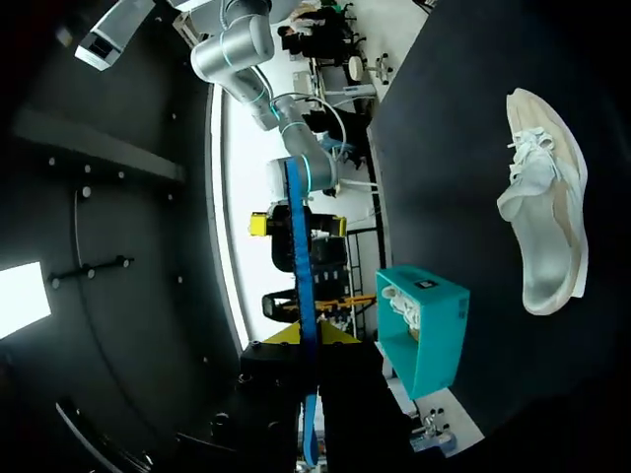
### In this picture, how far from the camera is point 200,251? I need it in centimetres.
290.4

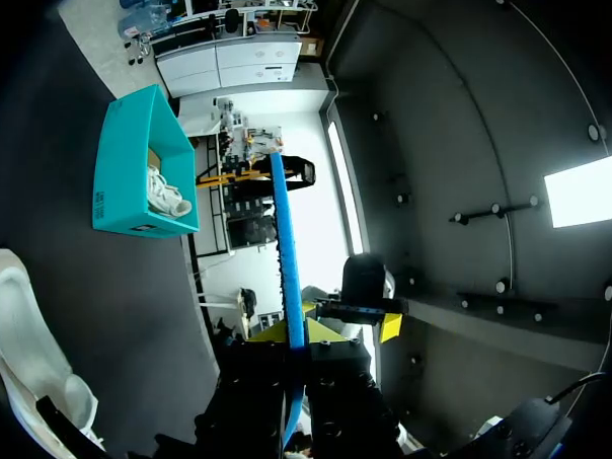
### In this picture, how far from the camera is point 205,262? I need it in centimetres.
287.0

